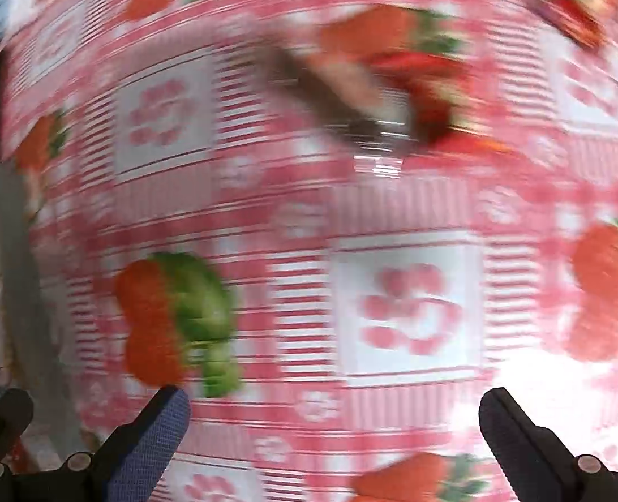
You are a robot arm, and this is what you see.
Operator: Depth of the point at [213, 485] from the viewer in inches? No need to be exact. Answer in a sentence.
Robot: The camera sees the point at [213, 485] at a depth of 7 inches.
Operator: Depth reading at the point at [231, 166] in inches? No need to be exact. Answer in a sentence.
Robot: The distance between the lens and the point at [231, 166] is 6 inches.
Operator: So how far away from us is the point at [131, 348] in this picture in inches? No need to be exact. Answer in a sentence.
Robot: Relative to the camera, the point at [131, 348] sits at a depth of 7 inches.
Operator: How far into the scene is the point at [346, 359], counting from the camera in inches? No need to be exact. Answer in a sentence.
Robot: Along the camera's viewing axis, the point at [346, 359] is 6 inches out.
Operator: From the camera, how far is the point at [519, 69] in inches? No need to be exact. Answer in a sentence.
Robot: The range from the camera to the point at [519, 69] is 5 inches.
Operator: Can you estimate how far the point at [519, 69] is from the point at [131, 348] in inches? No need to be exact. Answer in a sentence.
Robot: The vector from the point at [131, 348] to the point at [519, 69] has a length of 10 inches.
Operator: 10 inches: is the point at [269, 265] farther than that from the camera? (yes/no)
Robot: No.
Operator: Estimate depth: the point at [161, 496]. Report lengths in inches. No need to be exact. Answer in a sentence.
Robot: From the look of it, the point at [161, 496] is 7 inches from the camera.
